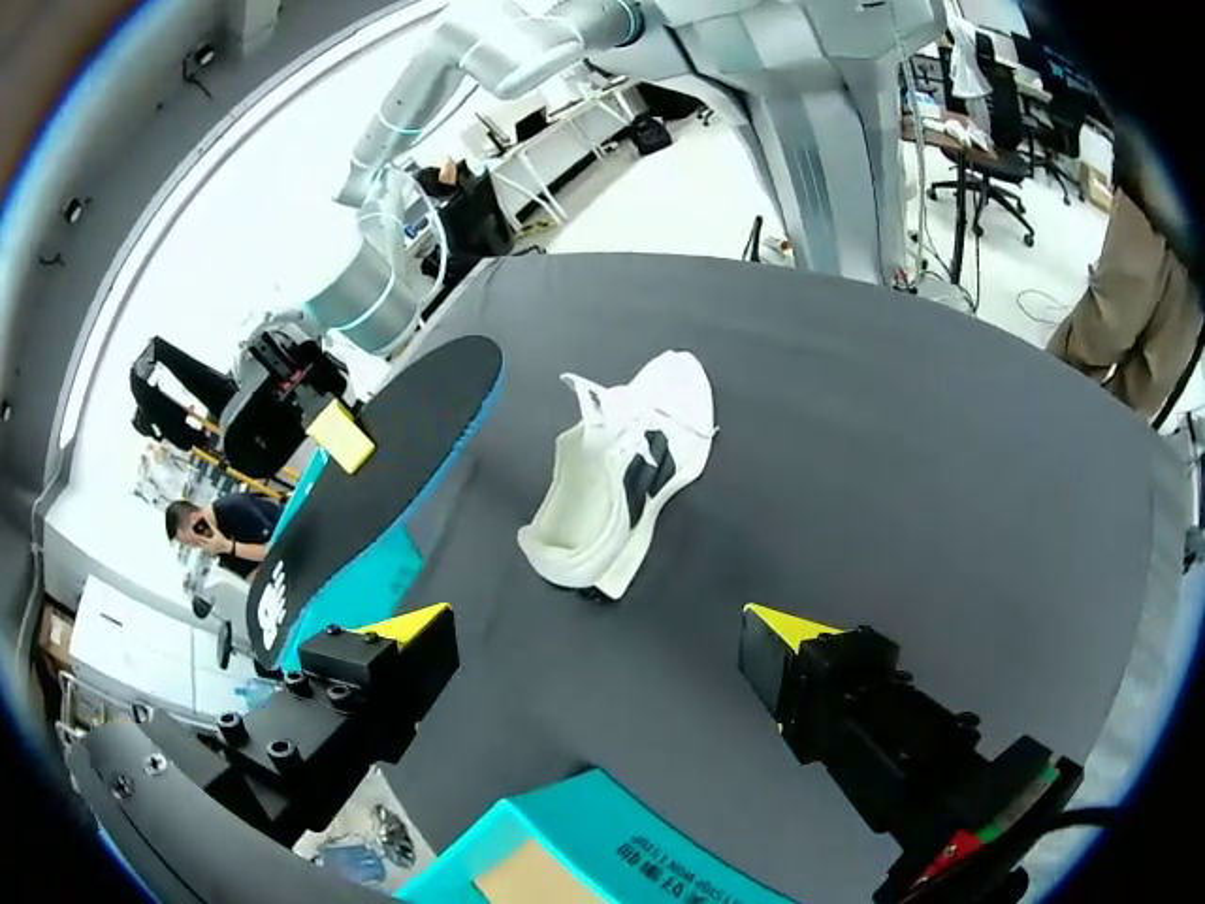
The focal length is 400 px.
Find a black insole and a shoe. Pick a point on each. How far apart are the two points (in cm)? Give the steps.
Black insole: at (420, 415), depth ~ 19.4 cm
Shoe: at (637, 447), depth ~ 37.0 cm
Difference across the image ~ 13.0 cm
Depth difference = 37.0 - 19.4 = 17.6 cm
Straight-line distance = sqrt(difference across the image**2 + depth difference**2) = sqrt(13.0**2 + 17.6**2) = 21.9 cm
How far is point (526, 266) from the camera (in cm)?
87.9
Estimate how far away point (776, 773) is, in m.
0.24
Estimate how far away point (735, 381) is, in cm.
44.5
